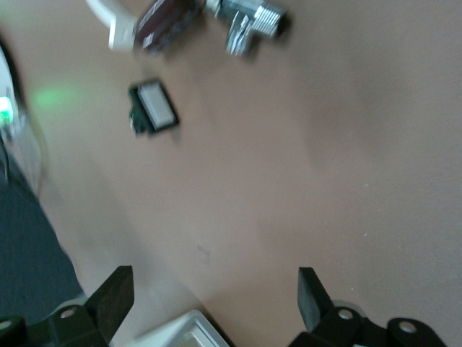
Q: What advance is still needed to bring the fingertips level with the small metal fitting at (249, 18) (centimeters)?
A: 3.8 cm.
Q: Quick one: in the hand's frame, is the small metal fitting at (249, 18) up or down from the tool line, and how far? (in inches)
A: Up by 6.5 in.
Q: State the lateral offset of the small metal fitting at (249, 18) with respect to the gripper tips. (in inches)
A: Right by 0.8 in.
